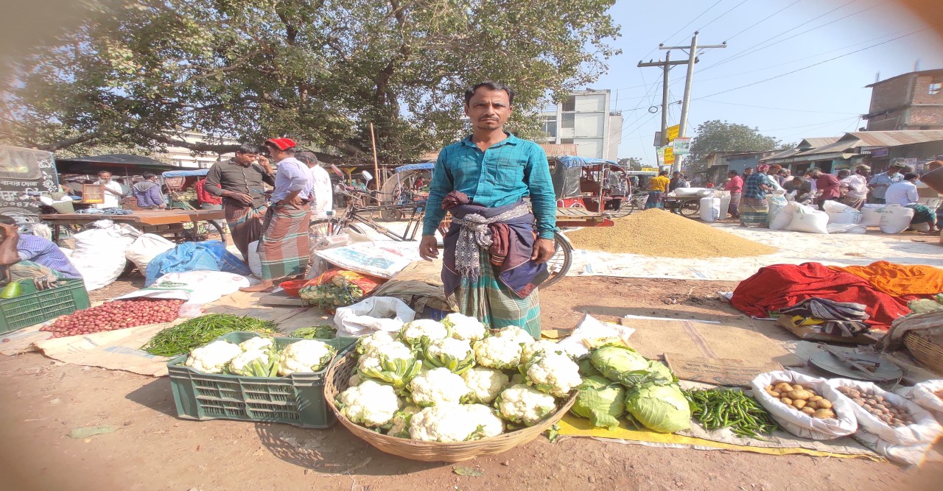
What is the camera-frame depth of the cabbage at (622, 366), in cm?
192.4
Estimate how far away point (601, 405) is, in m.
1.86
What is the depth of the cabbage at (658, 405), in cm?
180.2
